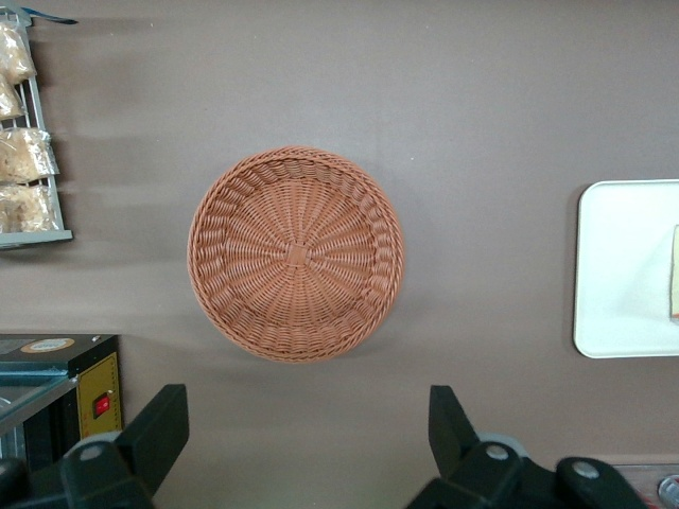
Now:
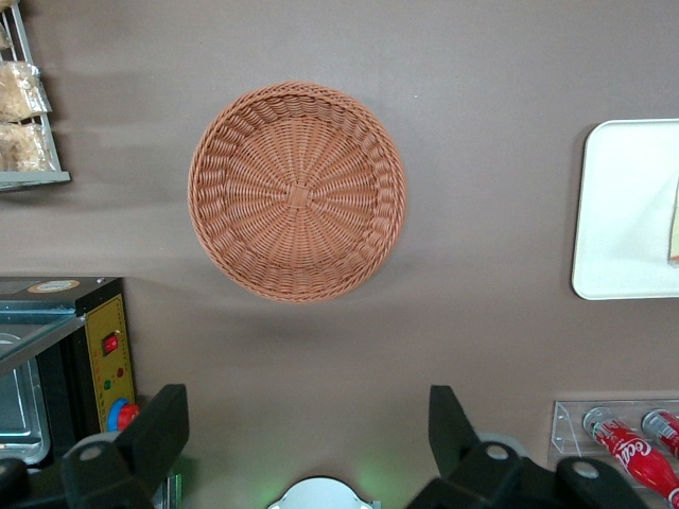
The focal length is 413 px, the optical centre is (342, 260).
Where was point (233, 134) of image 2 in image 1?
[234, 194]
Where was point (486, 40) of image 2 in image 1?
[478, 107]
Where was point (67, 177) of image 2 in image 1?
[69, 236]
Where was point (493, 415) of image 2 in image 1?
hidden
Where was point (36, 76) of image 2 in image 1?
[46, 141]
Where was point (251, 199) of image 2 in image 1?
[251, 258]
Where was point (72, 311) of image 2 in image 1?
[64, 372]
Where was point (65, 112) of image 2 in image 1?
[71, 174]
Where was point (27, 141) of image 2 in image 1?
[32, 202]
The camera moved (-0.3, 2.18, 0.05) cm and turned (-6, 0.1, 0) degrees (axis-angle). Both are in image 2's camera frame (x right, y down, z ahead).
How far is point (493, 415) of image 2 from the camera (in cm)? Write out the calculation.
Same point in image 1: hidden, so can't triangulate
Estimated depth: about 68.7 cm
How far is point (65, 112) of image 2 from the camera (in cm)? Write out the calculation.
Same point in image 1: (71, 174)
Lens distortion: small
Without the rotation = (71, 174) rotated by (6, -0.1, 0) degrees = (62, 128)
Parallax in y = 128 - 112 = 16 px
Pixels from centre = 128 - 260 = -132 px
Depth = (focal length * move down - pixels from centre * move ahead) / parallax = (413 * 2.18 - (-132) * 0.05) / 16 = (900.34 - (-6.6)) / 16 = 906.94 / 16 = 56.7 cm
